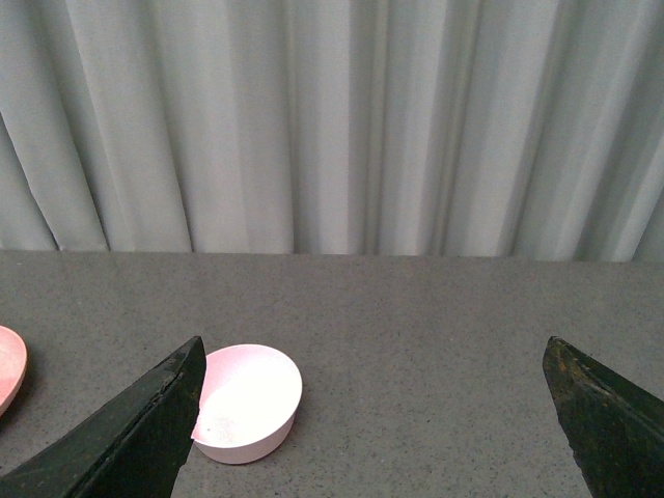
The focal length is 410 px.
the spot at column 410, row 264 z distance from camera ... 26.8 inches
d_depth(the spot at column 299, row 241, the spot at column 534, row 293) ... 4.9 inches
depth of the spot at column 337, row 178 ... 25.4 inches
camera depth of the spot at column 527, row 39 ... 21.3 inches
distance from the spot at column 299, row 241 to the spot at column 410, row 264 ... 7.8 inches
distance camera to the spot at column 449, row 301 ... 23.3 inches
range the spot at column 337, row 178 to the spot at column 330, row 20 ... 8.6 inches
the spot at column 330, row 20 depth (from camera) ... 20.9 inches
